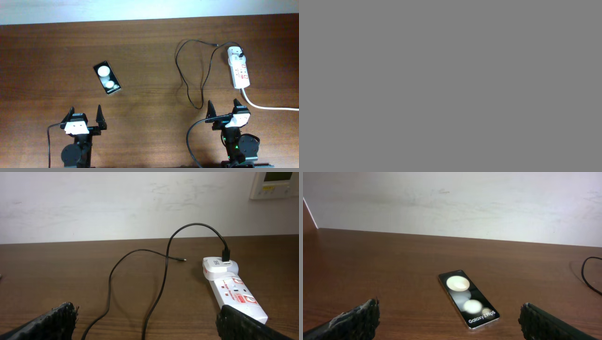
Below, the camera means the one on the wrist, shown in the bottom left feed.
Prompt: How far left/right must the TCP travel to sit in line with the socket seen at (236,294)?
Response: That's 17.4 centimetres right.

